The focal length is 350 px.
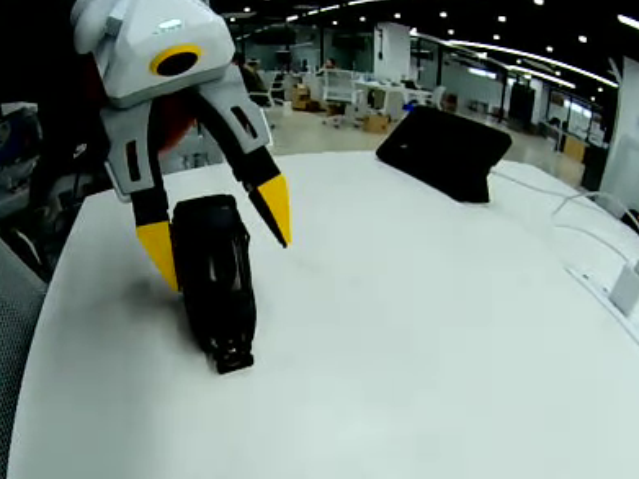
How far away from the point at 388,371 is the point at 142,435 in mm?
156

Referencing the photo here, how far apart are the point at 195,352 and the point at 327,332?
0.09 m

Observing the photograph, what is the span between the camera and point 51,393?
0.17 m

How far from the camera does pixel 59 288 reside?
27.3 cm

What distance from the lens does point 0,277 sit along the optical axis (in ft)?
0.75

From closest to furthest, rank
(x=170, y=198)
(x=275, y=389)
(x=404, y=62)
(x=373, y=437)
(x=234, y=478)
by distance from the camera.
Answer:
(x=234, y=478) < (x=373, y=437) < (x=275, y=389) < (x=170, y=198) < (x=404, y=62)

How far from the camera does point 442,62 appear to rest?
5.13 metres

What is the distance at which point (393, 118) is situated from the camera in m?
4.07

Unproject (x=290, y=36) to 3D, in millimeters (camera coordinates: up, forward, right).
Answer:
(3368, 4983, -309)

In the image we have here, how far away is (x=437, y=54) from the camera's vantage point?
507.4 cm

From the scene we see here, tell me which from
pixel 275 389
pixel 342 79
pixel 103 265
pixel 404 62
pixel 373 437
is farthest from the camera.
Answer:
pixel 404 62

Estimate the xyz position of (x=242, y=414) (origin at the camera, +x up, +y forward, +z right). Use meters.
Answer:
(-0.098, 0.173, -0.042)

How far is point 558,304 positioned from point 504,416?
0.17 metres

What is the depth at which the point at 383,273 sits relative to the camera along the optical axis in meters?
0.30

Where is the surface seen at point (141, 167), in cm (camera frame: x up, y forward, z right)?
(5.0, 19.3, -10.6)

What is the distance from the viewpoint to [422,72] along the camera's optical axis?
525.8 centimetres

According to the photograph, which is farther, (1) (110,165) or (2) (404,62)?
(2) (404,62)

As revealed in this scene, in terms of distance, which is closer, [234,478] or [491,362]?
[234,478]

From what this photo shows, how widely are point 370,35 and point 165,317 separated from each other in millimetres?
5980

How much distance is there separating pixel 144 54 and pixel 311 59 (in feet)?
19.16

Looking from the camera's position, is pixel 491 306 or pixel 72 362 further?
pixel 491 306

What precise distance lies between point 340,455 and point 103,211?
1.503ft

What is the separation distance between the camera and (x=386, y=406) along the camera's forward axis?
18.3cm
